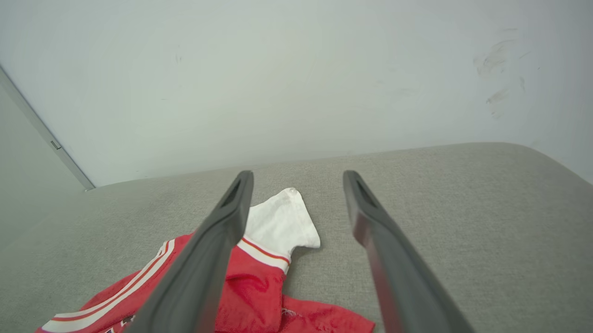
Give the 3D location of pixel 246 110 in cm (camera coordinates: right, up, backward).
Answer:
(-13.6, 15.0, -63.3)

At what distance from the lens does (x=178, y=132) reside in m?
0.706

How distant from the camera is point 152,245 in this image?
34.2 centimetres

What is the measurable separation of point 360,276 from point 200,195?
1.090ft

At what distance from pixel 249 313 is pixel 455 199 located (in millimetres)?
292

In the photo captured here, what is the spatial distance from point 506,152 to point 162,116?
84.3 centimetres

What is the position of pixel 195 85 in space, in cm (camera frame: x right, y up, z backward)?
(-27.5, 21.6, -62.0)

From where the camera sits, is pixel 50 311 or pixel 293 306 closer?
pixel 293 306

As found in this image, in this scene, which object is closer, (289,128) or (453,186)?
(453,186)

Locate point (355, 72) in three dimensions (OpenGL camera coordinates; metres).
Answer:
(0.145, 0.220, -0.540)

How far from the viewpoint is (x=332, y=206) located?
0.331m

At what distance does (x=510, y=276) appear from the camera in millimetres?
205

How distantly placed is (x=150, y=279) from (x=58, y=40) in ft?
2.632

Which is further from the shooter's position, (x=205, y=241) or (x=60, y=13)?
(x=60, y=13)

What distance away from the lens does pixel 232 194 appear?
0.092 meters

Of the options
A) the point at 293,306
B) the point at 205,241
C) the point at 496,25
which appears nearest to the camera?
the point at 205,241

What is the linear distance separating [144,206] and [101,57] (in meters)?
0.494

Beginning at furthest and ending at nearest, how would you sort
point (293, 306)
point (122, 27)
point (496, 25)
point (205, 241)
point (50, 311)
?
point (122, 27) → point (496, 25) → point (50, 311) → point (293, 306) → point (205, 241)

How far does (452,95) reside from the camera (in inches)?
20.97

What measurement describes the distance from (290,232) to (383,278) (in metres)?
0.236

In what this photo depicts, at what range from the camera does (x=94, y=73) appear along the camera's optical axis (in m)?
0.650

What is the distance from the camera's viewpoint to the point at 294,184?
1.330ft

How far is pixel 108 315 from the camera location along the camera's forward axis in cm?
22.3
